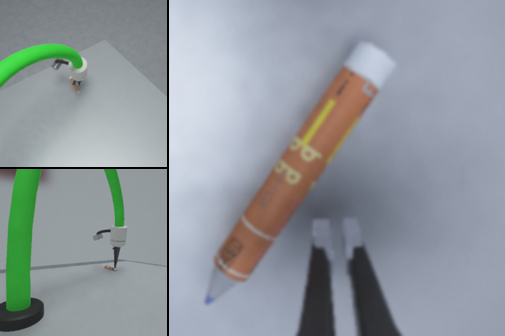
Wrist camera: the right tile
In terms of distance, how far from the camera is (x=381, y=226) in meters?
0.172

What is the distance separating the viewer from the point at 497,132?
17.4 centimetres

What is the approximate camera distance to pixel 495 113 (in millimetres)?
171

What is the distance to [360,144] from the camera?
15.9 centimetres
